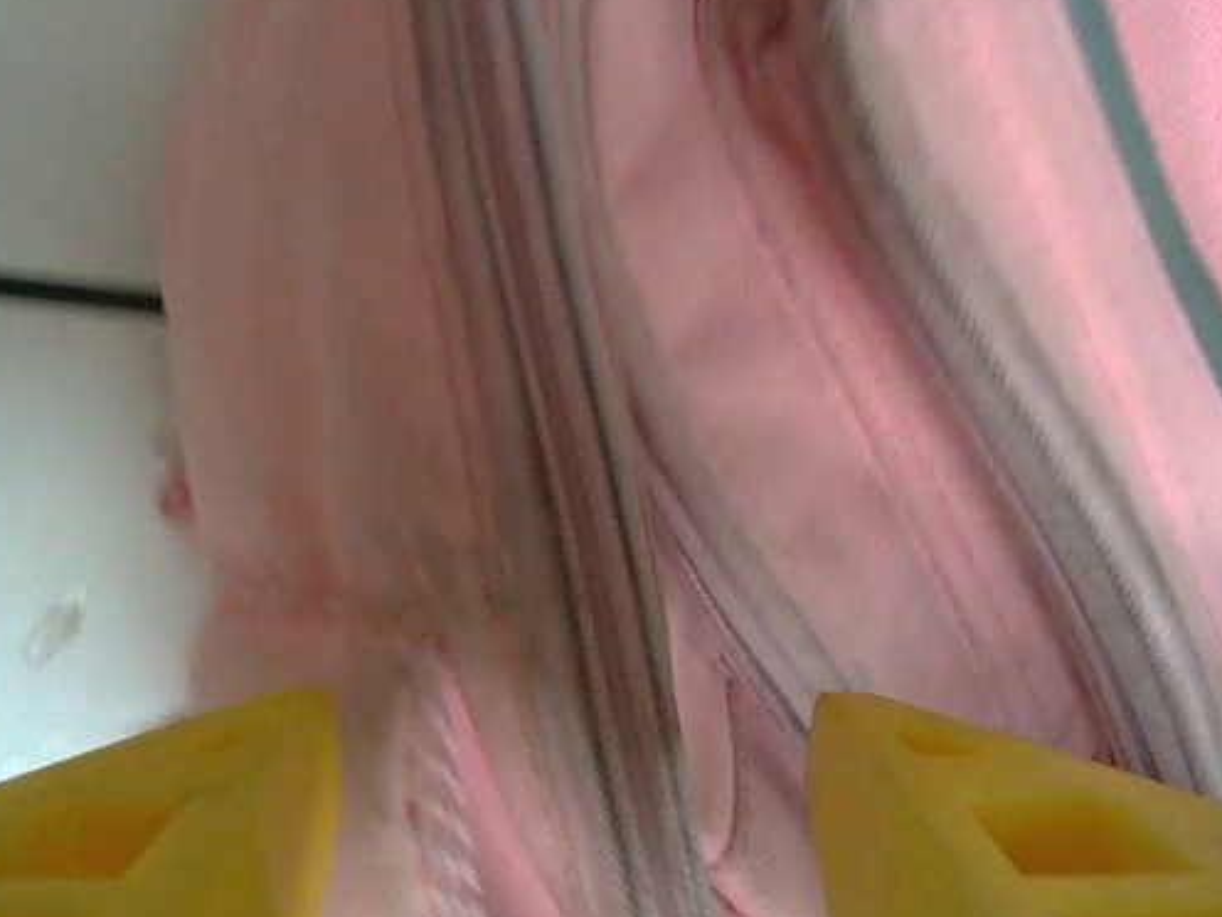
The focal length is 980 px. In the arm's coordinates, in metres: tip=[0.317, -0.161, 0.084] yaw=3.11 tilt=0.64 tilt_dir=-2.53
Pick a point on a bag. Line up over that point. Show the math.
Bag: at (760, 228)
Going straight down, the gripper lands at: (516, 697)
Error right in the image ~ 0.050 m
Error up in the image ~ 0.052 m
Image right, in the arm's axes = (cos(yaw), sin(yaw)) = (cos(3.11), sin(3.11)) = (-1.000, 0.032)
Image up, in the arm's axes = (-sin(yaw), cos(yaw)) = (-0.032, -1.000)
Move = error right * image right + error up * image up = 0.050 * (-1.000, 0.032) + 0.052 * (-0.032, -1.000) = (-0.052, -0.050) m
Target = tip + move = (0.317, -0.161) + (-0.052, -0.050) = (0.265, -0.211) m
Distance to move = sqrt((-0.052)**2 + (-0.050)**2) = 0.072 m
Lined up already (within 0.02 m)? 0.072 >= 0.02, so no
